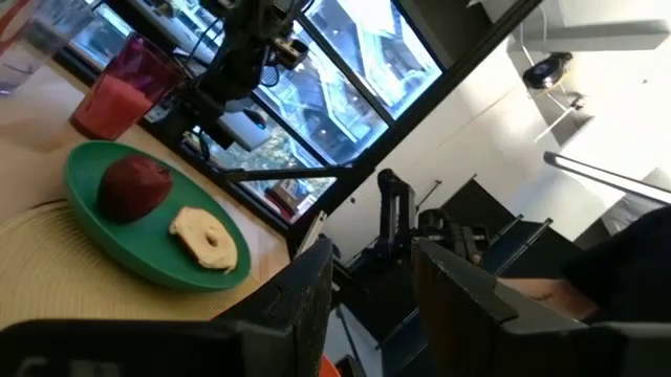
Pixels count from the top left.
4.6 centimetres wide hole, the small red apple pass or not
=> nope
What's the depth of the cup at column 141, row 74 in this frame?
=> approx. 47.2 centimetres
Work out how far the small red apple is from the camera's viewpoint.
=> approx. 35.1 centimetres
